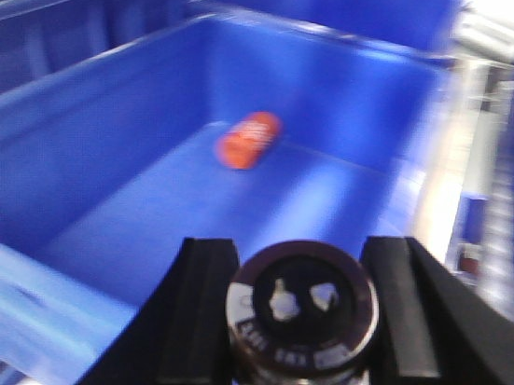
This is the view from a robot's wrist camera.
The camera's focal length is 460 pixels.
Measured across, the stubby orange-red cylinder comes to 47 millimetres.
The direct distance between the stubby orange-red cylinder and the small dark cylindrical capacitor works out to 477 millimetres.
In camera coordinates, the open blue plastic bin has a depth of 469 millimetres.
